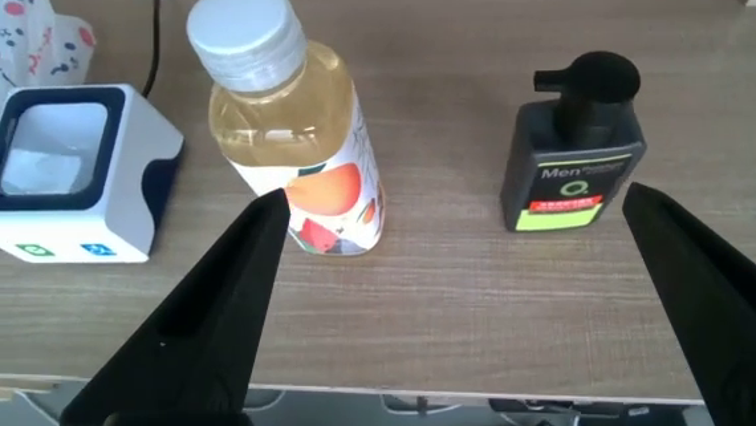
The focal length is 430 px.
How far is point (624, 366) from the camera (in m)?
0.260
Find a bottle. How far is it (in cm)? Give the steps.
Position in the image: (287, 125)
Opposite edges: (218, 141), (357, 100)
Size in the image = √((357 − 218)² + (141 − 100)²) = 145 px
Real size ≈ 6.0 cm
Distance from the camera = focal length × real size / size in the image = 430 × 6.0 / 145 = 17.8 cm
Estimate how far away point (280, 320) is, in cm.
28.0
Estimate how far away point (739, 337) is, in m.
0.075
